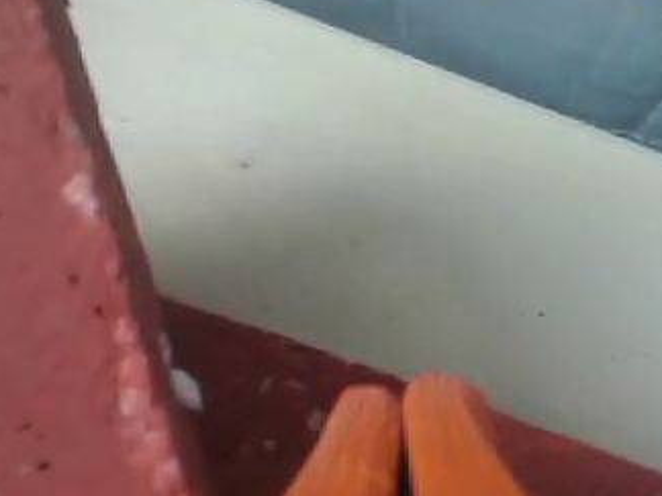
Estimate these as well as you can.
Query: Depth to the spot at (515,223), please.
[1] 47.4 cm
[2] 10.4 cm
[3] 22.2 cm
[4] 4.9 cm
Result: 3
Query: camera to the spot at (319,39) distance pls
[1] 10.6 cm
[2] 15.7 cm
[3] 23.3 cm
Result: 3
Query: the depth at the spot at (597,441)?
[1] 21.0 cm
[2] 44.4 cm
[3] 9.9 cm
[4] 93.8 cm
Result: 1
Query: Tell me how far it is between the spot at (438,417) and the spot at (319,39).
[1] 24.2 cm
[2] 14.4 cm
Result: 2
